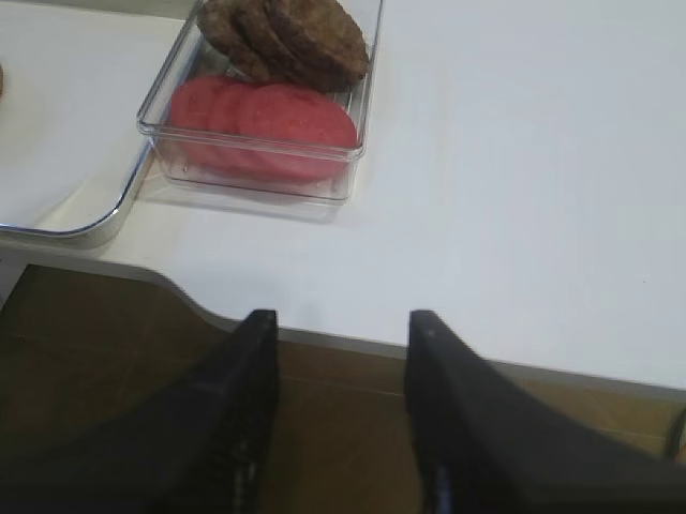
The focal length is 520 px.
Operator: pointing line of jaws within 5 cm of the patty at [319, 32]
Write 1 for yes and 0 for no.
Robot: 0
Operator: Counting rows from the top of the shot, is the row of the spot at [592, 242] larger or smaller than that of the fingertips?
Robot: The row number is smaller for the spot at [592, 242].
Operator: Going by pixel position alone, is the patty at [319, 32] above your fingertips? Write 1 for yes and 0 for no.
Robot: 1.
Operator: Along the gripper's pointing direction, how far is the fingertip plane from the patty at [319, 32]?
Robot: The axial distance from the jaws to the patty at [319, 32] is 30.1 cm.
